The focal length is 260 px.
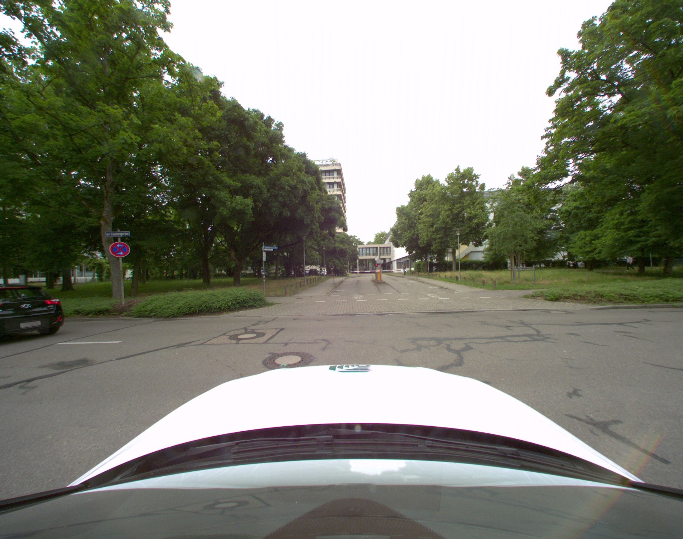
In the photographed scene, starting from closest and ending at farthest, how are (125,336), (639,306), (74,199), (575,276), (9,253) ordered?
(125,336)
(639,306)
(74,199)
(575,276)
(9,253)

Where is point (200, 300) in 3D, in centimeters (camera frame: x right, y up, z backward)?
(-572, -125, -999)

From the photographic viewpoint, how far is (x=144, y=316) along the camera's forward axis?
9806mm

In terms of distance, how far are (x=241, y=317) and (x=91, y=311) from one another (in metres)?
6.12

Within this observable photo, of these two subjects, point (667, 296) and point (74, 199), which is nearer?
point (667, 296)

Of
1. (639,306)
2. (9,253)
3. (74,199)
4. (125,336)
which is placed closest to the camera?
(125,336)

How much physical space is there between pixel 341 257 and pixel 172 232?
1186 inches

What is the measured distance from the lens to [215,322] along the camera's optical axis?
336 inches

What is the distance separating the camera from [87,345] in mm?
5892

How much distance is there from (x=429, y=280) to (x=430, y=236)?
6768 millimetres

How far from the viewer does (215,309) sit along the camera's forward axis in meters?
10.2

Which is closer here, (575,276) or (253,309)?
(253,309)

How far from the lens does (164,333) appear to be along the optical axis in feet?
22.6

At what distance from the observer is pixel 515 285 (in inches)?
630

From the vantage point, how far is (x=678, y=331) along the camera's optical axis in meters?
5.55

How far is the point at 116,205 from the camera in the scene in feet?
36.7

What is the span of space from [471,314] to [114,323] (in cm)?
1230

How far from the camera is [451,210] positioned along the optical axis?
27.9 metres

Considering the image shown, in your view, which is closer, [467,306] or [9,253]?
[467,306]

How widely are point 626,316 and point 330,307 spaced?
941cm

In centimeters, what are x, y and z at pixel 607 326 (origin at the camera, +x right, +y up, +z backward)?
(631, -139, -618)

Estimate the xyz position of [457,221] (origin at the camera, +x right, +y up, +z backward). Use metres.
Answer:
(12.03, 4.98, -27.56)

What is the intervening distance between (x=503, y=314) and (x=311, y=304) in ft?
24.5
